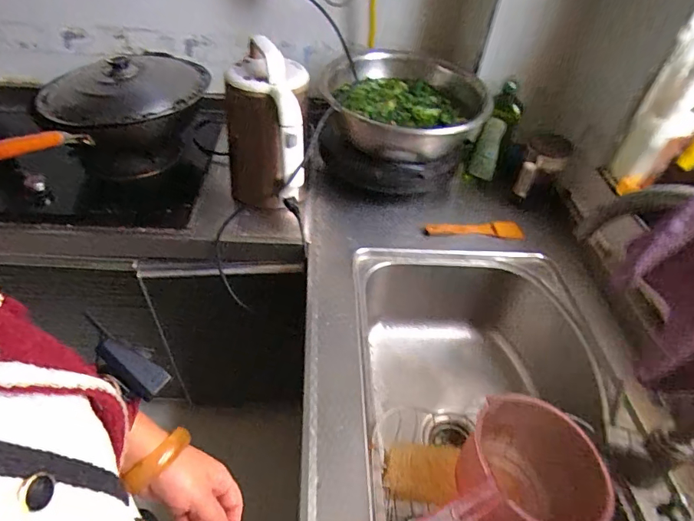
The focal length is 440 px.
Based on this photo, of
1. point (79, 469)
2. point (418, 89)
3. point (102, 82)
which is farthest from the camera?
point (418, 89)

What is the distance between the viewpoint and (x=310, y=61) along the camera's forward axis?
1.12m

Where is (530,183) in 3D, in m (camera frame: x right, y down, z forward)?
(0.387, -0.164, 0.945)

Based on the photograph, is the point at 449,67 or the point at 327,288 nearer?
the point at 327,288

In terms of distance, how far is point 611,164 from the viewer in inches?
34.36

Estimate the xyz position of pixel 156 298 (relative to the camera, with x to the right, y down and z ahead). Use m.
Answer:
(-0.391, 0.078, 0.893)

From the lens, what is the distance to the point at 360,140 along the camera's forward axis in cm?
86.9

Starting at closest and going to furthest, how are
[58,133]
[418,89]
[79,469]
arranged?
[79,469]
[58,133]
[418,89]

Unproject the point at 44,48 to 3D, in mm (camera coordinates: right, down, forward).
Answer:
(-745, -522, 1059)

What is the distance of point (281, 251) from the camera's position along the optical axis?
2.858 ft

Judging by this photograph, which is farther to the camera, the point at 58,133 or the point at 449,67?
the point at 449,67

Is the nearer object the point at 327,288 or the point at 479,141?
the point at 327,288

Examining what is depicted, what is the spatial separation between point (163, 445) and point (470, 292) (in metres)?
0.65

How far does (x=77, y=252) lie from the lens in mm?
843

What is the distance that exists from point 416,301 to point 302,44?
661 millimetres

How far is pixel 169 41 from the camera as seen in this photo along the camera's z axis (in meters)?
1.07

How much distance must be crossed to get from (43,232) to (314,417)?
25.10 inches

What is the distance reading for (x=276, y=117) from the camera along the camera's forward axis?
0.73 m

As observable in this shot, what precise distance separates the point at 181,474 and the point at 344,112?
646 mm

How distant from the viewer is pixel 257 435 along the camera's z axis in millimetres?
901

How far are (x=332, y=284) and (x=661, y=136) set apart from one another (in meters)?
0.61

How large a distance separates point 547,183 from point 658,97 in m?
0.23

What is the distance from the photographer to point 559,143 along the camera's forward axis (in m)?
0.95
